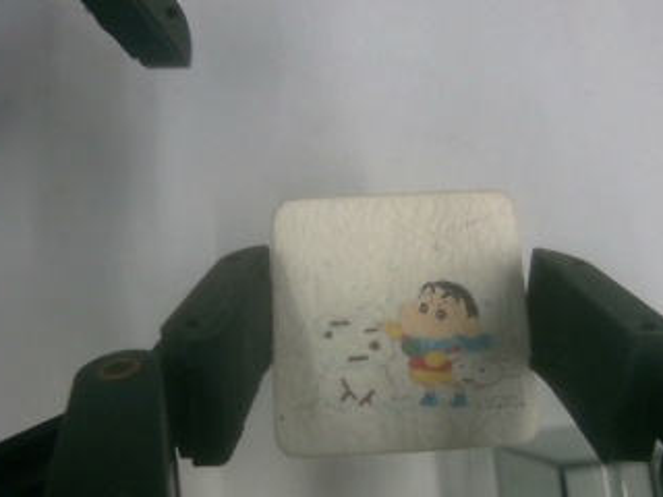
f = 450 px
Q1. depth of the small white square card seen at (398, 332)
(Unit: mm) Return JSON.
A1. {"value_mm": 89}

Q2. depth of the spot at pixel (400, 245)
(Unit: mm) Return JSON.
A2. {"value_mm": 92}

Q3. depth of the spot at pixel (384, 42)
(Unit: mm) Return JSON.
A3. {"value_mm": 192}

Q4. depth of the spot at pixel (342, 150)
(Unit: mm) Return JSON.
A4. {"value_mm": 176}

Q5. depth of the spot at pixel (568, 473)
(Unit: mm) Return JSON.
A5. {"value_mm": 156}

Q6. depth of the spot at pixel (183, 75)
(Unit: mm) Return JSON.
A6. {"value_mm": 171}

